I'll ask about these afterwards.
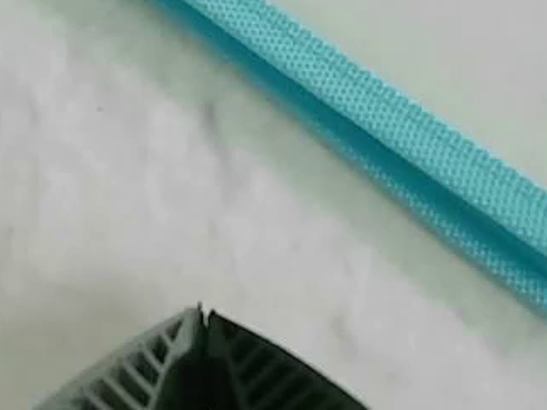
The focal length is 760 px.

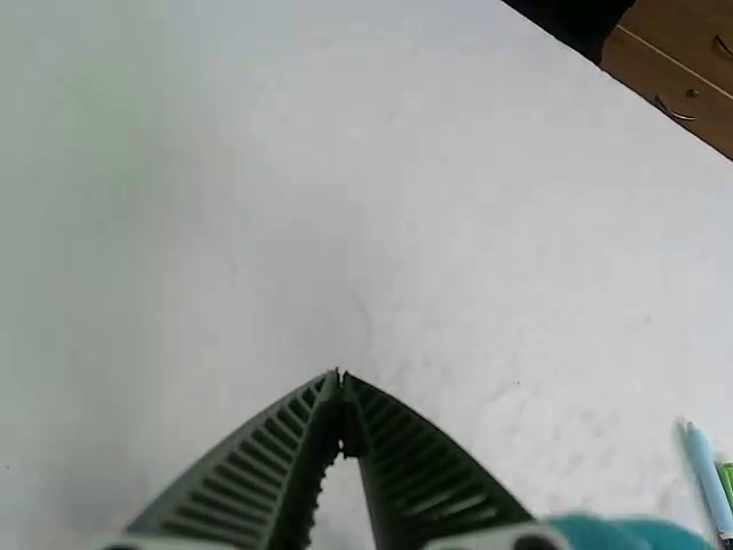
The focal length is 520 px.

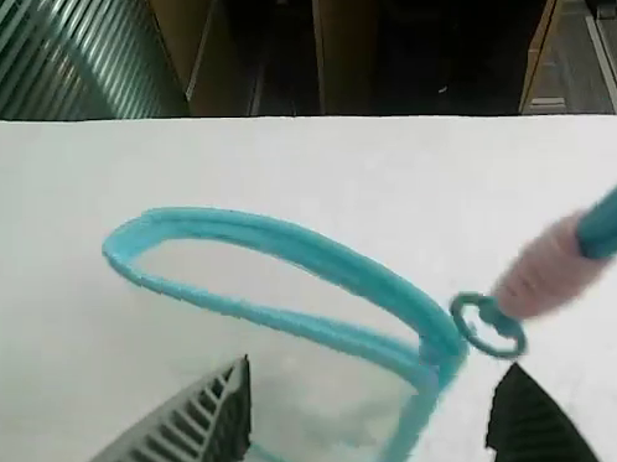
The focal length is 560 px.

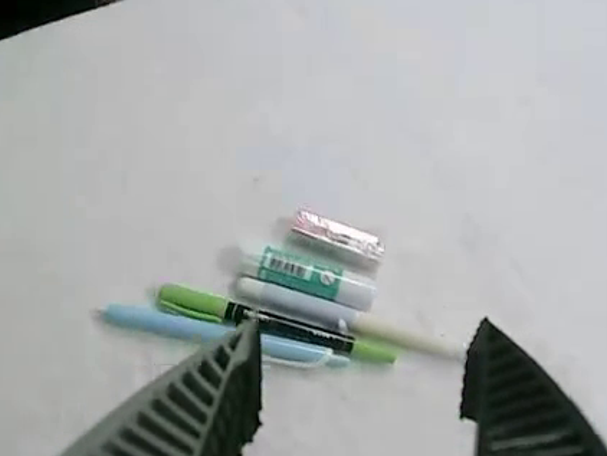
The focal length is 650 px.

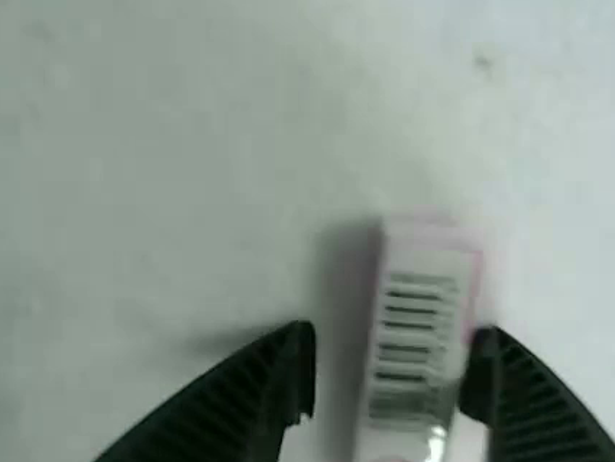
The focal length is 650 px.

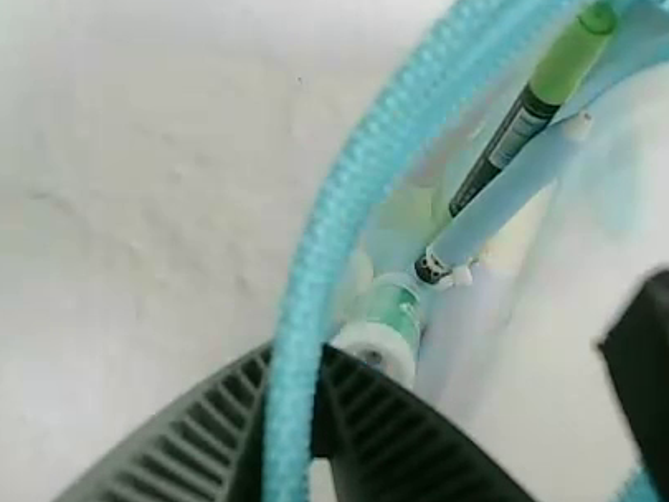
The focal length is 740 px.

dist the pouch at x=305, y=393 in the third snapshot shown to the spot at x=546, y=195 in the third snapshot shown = 256 mm
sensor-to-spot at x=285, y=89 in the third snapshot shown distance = 1728 mm
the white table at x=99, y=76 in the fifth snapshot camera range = 122 mm
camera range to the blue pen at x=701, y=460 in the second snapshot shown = 358 mm
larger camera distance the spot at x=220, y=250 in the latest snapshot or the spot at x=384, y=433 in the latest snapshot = the spot at x=220, y=250 in the latest snapshot
